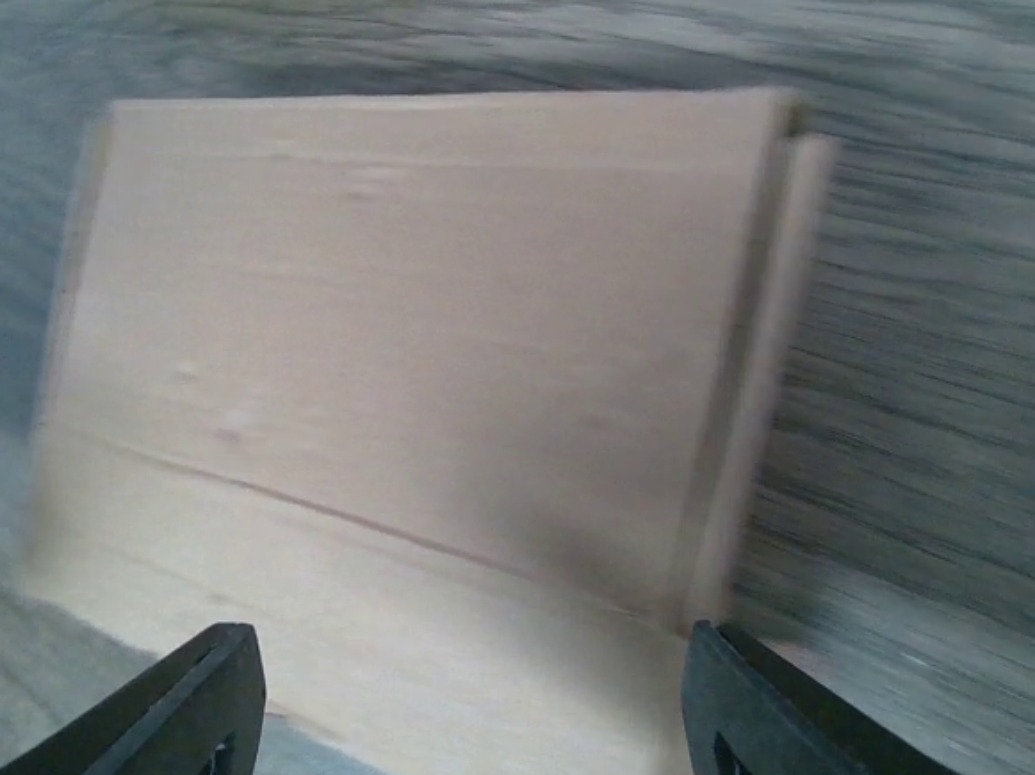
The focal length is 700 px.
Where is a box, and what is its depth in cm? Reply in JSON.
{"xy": [414, 378], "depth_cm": 14.2}
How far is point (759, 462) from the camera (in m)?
0.16
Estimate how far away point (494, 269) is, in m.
0.14
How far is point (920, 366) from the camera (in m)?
0.15
